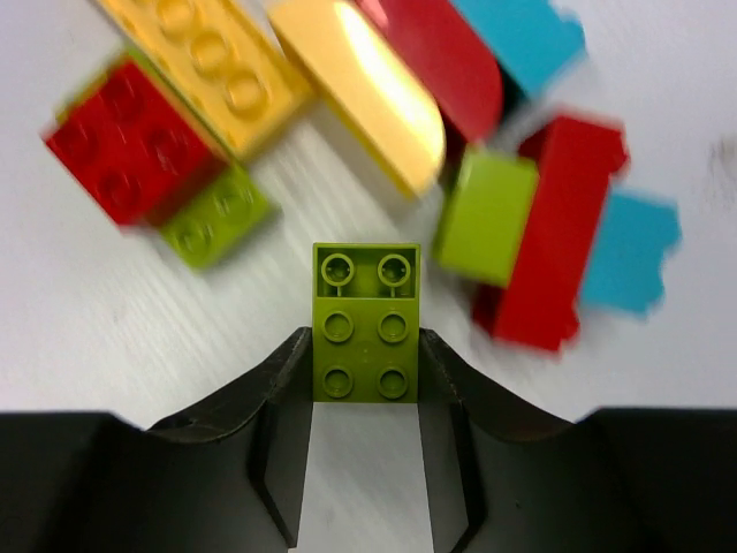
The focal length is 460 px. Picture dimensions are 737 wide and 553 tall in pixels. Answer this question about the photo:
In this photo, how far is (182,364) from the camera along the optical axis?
15.3 centimetres

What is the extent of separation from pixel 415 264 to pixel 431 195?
0.095 feet

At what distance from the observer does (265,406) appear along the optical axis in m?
0.084

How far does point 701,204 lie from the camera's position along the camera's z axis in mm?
147

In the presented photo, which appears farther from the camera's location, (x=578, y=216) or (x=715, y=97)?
(x=715, y=97)

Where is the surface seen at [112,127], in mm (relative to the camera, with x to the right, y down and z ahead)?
(-62, -36, 110)

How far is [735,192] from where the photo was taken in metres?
0.146

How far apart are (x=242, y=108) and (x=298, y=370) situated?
3.11 inches

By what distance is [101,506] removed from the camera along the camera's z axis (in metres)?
0.038

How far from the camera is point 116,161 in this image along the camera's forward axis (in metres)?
0.111

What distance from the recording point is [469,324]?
150 millimetres

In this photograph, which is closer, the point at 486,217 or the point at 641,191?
the point at 486,217

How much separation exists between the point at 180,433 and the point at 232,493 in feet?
0.038

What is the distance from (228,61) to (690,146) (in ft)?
0.487

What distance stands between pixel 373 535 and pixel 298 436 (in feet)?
0.227

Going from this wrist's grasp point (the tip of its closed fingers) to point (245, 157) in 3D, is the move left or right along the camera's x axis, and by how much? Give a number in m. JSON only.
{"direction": "left", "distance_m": 0.037}

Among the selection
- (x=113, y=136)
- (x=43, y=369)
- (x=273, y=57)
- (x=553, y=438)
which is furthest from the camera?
(x=43, y=369)

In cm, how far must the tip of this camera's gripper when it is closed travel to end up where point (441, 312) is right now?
2.7

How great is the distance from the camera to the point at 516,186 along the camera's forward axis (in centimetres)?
11.7

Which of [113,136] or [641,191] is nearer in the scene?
[113,136]

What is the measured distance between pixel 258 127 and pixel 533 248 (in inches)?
3.40

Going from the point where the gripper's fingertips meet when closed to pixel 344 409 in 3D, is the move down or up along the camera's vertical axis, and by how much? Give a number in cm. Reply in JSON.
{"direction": "down", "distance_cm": 2.5}

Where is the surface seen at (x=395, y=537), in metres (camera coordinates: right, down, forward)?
(0.011, 0.091, 0.155)

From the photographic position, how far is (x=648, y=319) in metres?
0.149

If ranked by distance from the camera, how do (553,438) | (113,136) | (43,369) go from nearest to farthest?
(553,438) → (113,136) → (43,369)

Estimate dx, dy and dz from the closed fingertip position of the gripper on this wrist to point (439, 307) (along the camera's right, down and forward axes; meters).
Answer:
(0.025, -0.010, 0.001)

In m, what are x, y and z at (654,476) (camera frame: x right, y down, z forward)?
(0.020, 0.014, 0.030)
